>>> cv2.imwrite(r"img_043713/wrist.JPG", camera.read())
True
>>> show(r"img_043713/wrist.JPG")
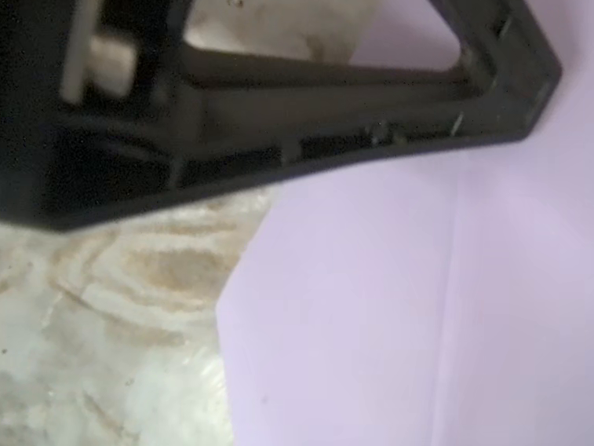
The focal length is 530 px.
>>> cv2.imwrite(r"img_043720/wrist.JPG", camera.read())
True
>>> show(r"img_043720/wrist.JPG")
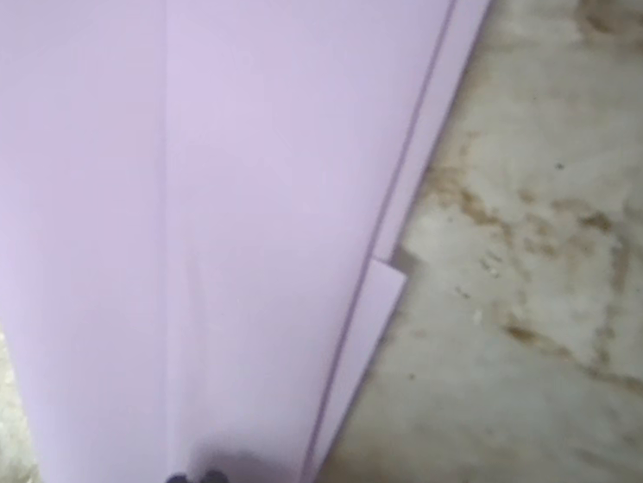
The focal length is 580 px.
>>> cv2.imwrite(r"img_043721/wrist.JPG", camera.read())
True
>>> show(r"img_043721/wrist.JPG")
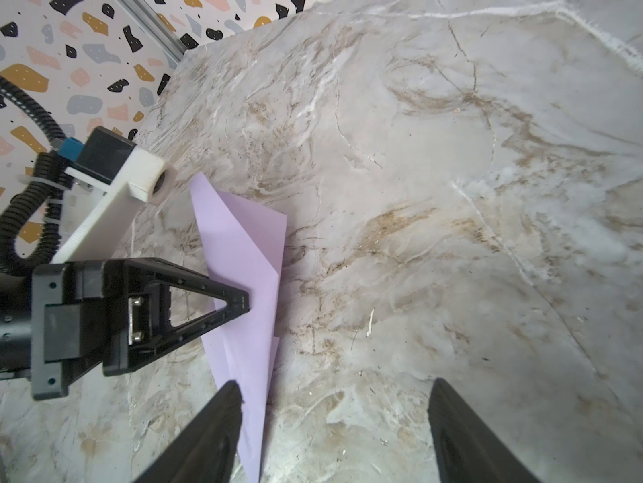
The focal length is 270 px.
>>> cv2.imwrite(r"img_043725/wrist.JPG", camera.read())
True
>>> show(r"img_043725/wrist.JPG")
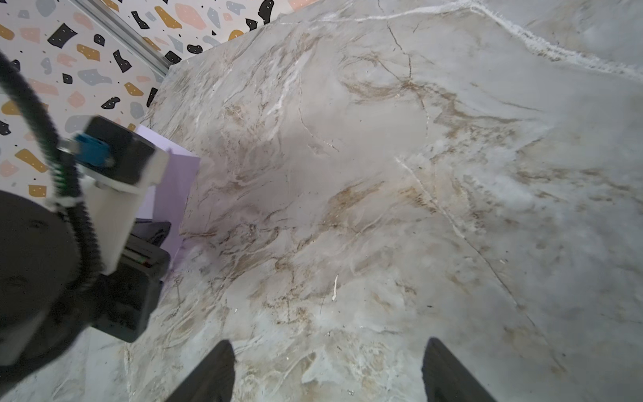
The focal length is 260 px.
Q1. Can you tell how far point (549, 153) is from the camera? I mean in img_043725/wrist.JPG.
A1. I'd estimate 17.3 cm.

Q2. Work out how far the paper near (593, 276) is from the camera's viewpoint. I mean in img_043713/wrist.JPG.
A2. Somewhere near 8.5 cm.

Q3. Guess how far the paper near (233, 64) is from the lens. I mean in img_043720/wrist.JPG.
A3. It's roughly 9.9 cm from the lens.

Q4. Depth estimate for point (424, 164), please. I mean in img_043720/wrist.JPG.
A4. It's roughly 9.9 cm from the lens.

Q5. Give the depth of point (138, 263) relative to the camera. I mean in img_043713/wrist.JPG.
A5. Its depth is about 13.6 cm.

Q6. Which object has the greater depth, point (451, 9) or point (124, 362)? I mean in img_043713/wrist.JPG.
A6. Point (124, 362) is further.

